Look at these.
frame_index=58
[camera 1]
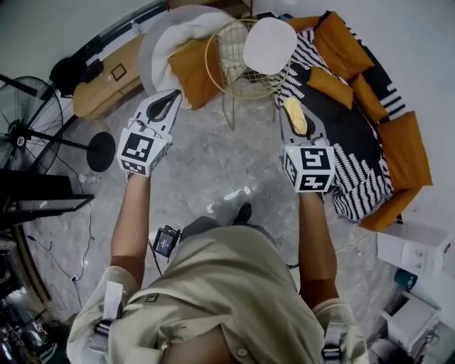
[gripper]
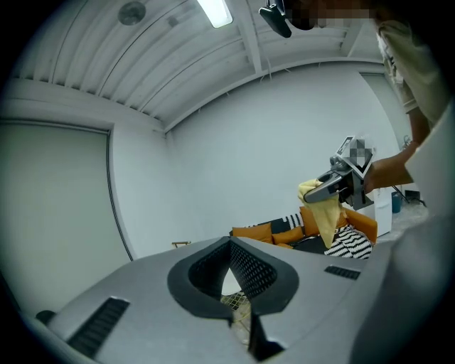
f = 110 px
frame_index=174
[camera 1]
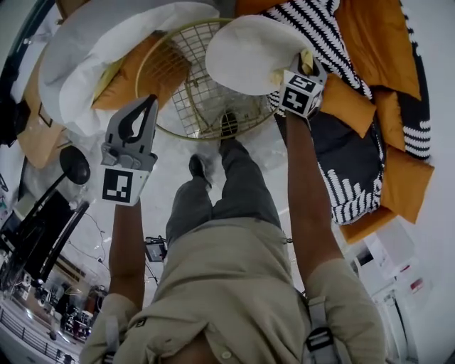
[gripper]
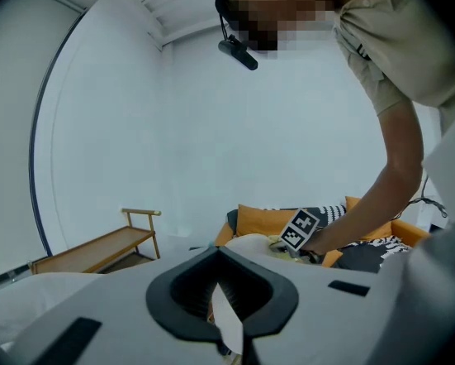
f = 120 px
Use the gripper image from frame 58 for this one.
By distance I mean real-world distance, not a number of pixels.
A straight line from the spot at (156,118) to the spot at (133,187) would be 1.5 m long.
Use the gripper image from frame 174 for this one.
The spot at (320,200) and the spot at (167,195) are 1.5 m apart.
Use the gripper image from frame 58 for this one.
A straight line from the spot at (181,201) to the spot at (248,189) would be 1.2 m long.
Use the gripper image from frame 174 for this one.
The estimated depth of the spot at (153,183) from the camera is 1.0 m.
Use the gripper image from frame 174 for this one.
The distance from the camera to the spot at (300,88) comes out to 0.9 m.
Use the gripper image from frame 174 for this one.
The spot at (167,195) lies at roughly 1.2 m from the camera.
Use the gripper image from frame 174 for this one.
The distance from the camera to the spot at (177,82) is 1.1 m.
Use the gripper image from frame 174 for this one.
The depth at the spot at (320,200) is 1.0 m.
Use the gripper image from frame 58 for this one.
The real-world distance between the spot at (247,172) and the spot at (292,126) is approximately 0.9 m.
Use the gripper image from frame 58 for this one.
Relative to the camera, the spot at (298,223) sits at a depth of 1.2 m.
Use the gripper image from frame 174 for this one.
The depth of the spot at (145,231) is 0.6 m.
